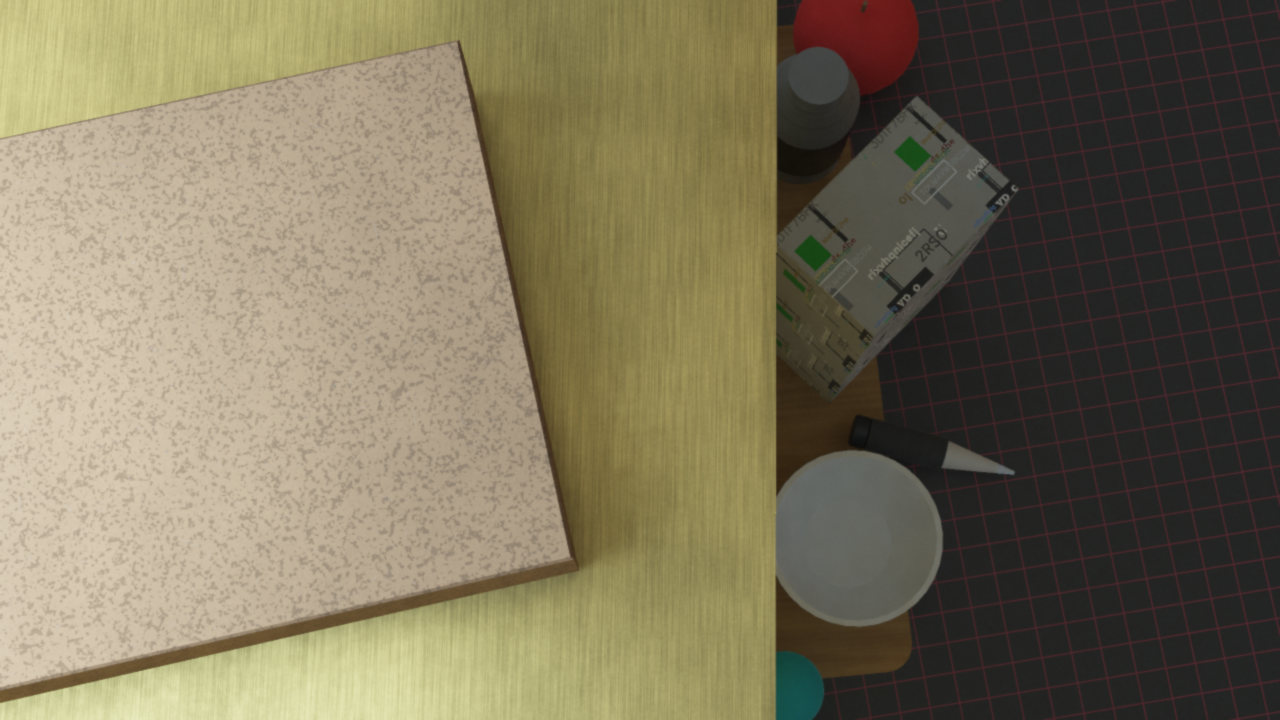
The ball near [796, 687] is how far from the camera?
A) 87.1 cm
B) 147.8 cm

A

Between the ball near [796, 687] and point [1202, 235], how far is it?
A) 33.9 cm
B) 102.6 cm
C) 59.0 cm

A

What's the camera depth reading for the box near [880, 245]?
A) 54.5 cm
B) 108.4 cm
C) 76.8 cm
D) 152.9 cm

C

Quick one: depth of point [834, 138]?
A) 52.7 cm
B) 89.1 cm

B

So how far away from us is the bottle near [813, 114] in this picture?
A) 62.4 cm
B) 44.5 cm
C) 87.5 cm
D) 31.7 cm

C

How far back from the lens is the marker near [917, 447]?
A) 91.7 cm
B) 42.4 cm
C) 197.9 cm

A

